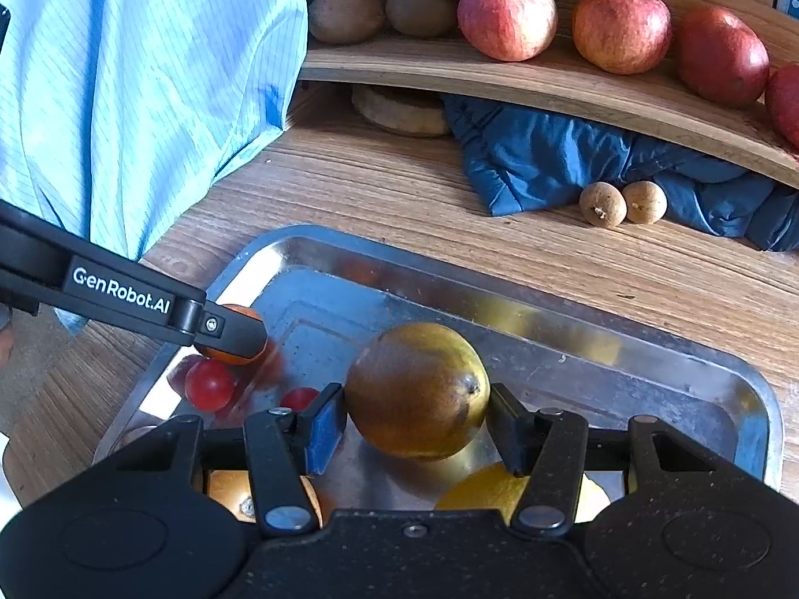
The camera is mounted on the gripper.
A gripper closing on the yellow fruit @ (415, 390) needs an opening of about 4 cm.
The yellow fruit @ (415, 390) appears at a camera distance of 11 cm.
